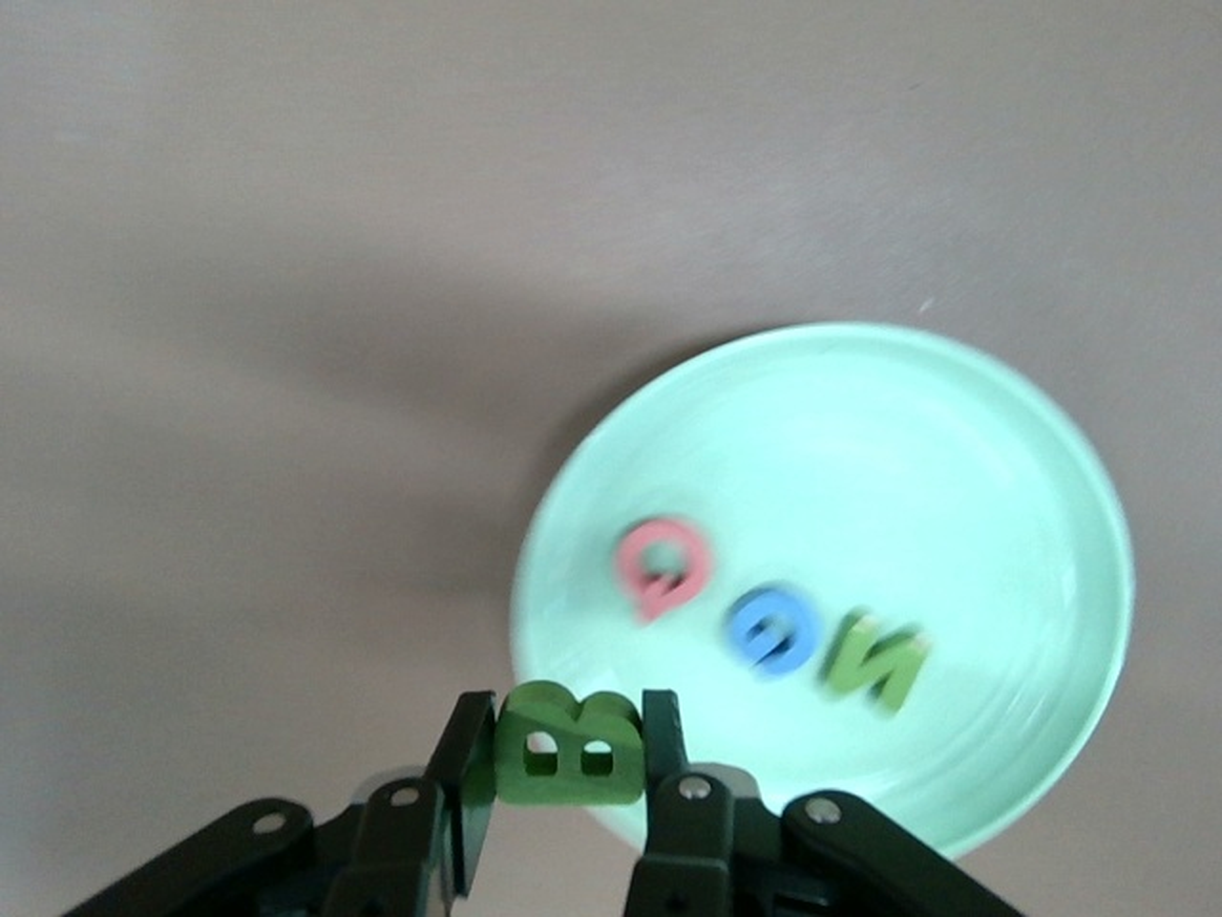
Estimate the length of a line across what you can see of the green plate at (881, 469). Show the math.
Physical size ≈ 19.1 cm
Edge pixels: (590, 433), (1107, 698)
Size in pixels = sqrt((1107 - 590)^2 + (698 - 433)^2) = 581 px
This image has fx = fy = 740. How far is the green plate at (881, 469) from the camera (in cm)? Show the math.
Distance = focal length * physical size / size in pixels = 740 * 19.1 / 581 = 24.3 cm
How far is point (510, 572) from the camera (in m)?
0.26
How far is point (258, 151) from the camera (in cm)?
23.7
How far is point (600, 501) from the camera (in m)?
0.24
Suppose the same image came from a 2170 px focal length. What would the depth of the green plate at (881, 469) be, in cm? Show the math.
Distance = focal length * physical size / size in pixels = 2170 * 19.1 / 581 = 71.3 cm
